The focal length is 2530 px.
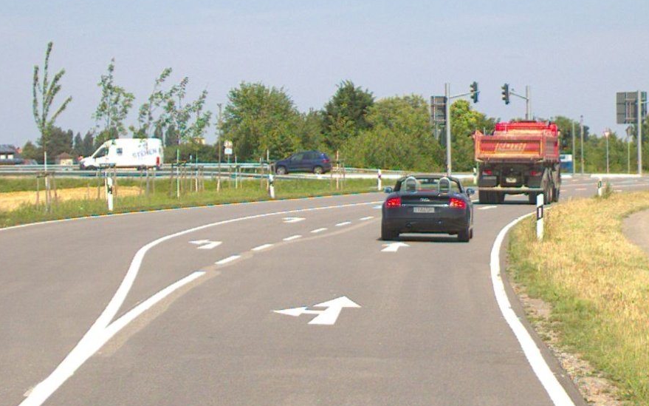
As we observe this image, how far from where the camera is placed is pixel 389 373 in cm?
1830

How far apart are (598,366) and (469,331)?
3385 mm

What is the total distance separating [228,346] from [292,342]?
1.79 feet

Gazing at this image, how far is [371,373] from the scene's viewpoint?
18.3 metres

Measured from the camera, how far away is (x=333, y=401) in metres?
15.9

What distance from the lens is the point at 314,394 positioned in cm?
1651

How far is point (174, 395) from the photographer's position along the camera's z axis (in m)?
16.3

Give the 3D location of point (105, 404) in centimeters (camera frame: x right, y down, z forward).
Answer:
(-134, 122, 1556)

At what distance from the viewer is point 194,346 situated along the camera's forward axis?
20745 mm

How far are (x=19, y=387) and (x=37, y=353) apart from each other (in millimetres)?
2930

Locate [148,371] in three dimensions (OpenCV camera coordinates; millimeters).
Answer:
(-1267, 1198, 18160)

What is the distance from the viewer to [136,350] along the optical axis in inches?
780

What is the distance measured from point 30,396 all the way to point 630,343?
266 inches

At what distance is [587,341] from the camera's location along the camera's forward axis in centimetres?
2194

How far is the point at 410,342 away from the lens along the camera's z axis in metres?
21.2

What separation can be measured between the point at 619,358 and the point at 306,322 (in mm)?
4725

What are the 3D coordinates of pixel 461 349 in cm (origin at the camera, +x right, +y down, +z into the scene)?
(110, 117, 2045)

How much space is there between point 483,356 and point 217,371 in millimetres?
2626
